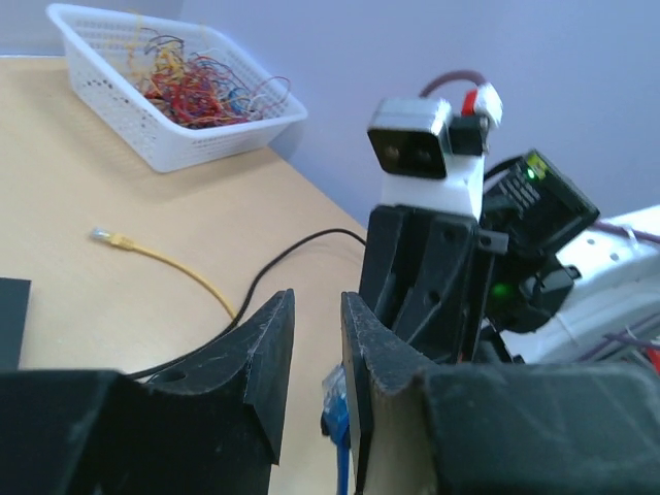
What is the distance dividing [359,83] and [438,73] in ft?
0.470

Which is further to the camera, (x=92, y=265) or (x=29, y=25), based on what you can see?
(x=29, y=25)

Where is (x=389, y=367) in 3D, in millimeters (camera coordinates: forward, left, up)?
(77, -11, -22)

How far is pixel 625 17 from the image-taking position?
55.7 centimetres

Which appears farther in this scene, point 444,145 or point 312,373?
point 312,373

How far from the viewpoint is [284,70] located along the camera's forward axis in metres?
0.774

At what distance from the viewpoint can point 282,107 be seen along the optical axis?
758 mm

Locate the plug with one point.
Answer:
(335, 397)

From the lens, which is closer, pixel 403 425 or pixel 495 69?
pixel 403 425

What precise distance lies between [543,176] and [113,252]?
427mm

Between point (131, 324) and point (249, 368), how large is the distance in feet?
1.230

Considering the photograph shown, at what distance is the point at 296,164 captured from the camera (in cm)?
84.8

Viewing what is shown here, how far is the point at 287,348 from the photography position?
140 millimetres

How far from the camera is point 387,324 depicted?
207 mm

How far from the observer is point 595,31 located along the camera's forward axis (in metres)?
0.576

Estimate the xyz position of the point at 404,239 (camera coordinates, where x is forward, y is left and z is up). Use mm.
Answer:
(214, -38, 7)

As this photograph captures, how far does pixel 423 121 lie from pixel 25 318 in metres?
0.345

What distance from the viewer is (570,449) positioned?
30 mm

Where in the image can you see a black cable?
(294, 248)
